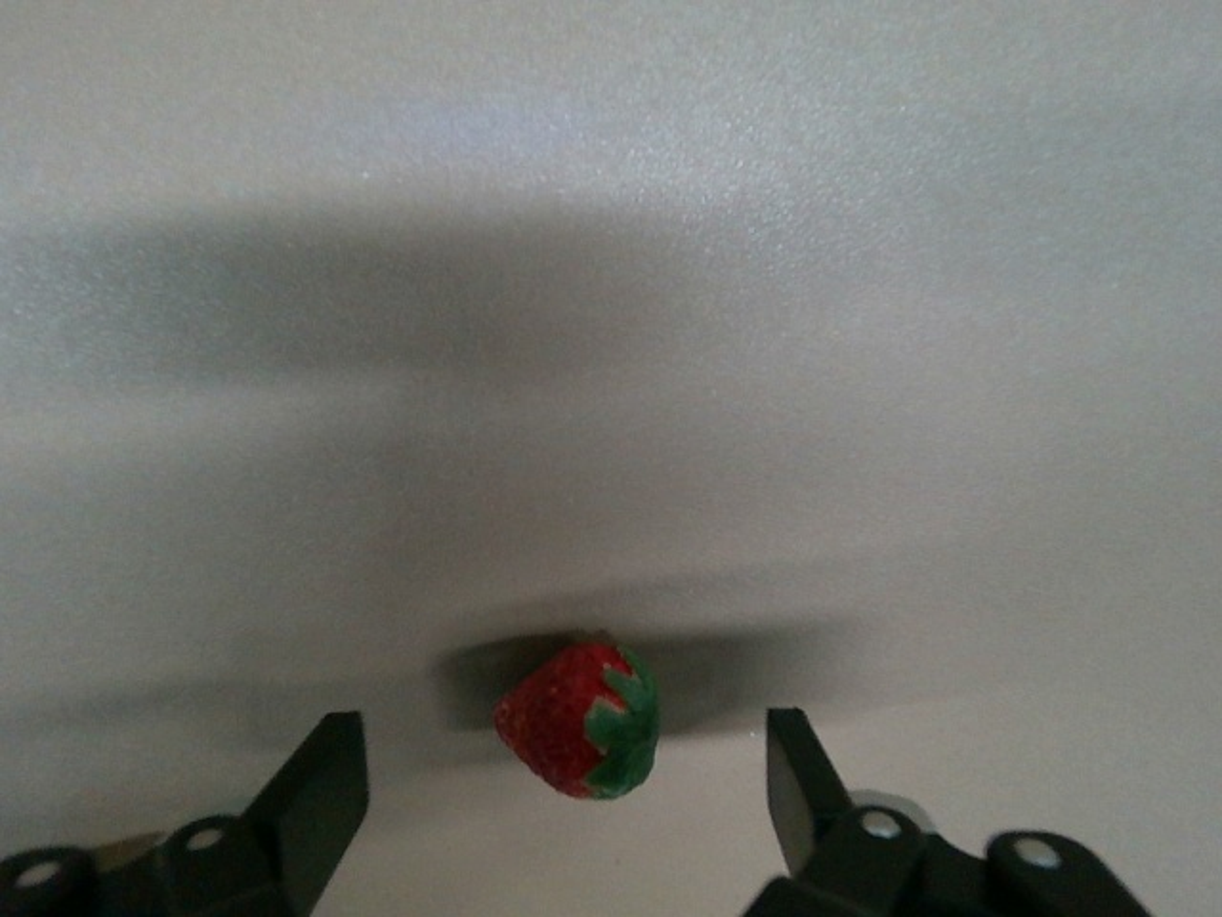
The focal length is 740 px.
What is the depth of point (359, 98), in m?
0.128
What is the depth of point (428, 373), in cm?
14.3
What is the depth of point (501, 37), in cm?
12.6
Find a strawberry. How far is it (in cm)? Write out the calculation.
Pixel: (577, 719)
Edges: (538, 669), (646, 777)
Size in the image = √((646 - 538)² + (777 - 669)²) = 153 px
Actual size ≈ 3.1 cm
Depth = focal length · actual size / size in the image = 740 · 3.1 / 153 = 15.0 cm
